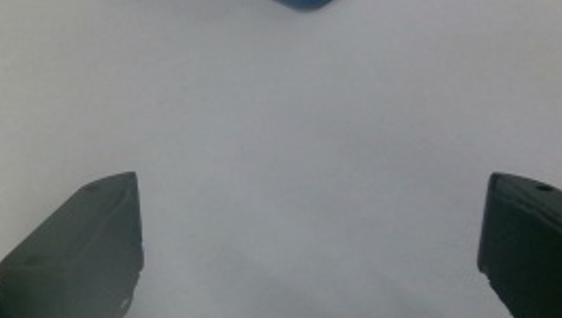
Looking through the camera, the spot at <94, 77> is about 0.192 meters away.
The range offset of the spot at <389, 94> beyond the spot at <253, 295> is 0.048 meters.
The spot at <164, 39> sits 0.206 meters from the camera.
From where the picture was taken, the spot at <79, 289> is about 0.066 meters away.
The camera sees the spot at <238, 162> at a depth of 0.161 meters.
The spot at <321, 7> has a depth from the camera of 0.216 meters.
